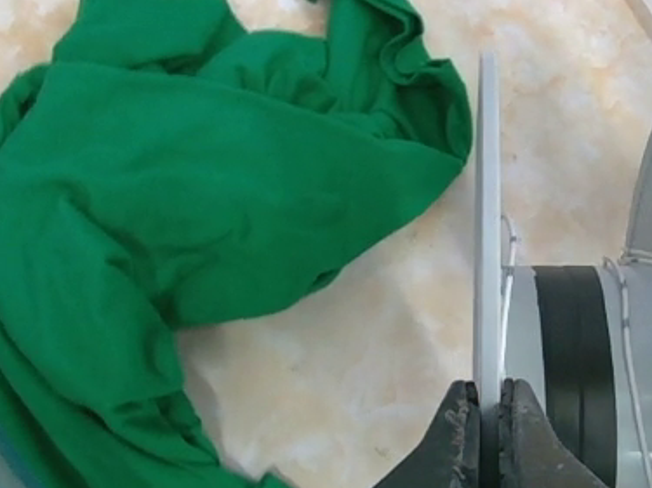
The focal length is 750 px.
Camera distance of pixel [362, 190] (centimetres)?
40.1
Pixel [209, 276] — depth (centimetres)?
37.5
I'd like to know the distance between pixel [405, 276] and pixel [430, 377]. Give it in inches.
2.3
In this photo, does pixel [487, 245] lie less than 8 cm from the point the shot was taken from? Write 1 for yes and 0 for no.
0
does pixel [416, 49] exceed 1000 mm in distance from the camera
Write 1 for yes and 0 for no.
0
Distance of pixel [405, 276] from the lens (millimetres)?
425
